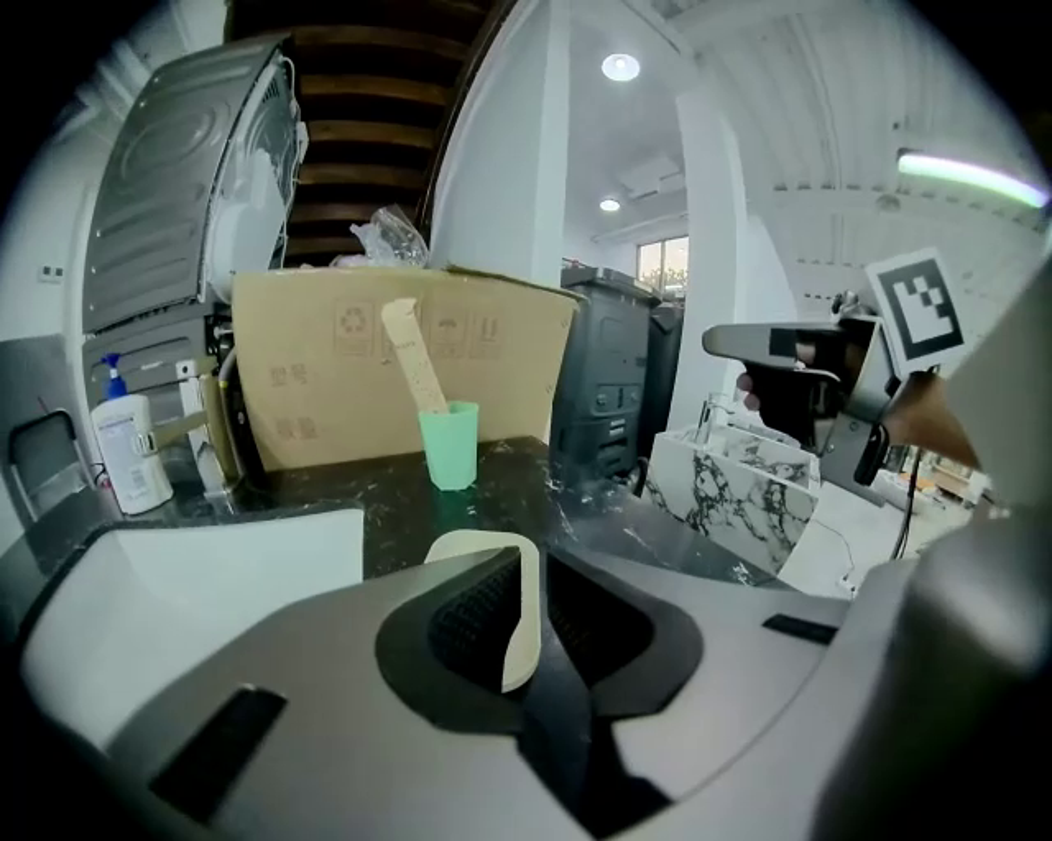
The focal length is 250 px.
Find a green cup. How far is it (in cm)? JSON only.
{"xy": [451, 436], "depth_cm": 25.6}
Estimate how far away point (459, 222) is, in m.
1.07
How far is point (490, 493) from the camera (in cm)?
28.1
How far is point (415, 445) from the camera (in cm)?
36.0
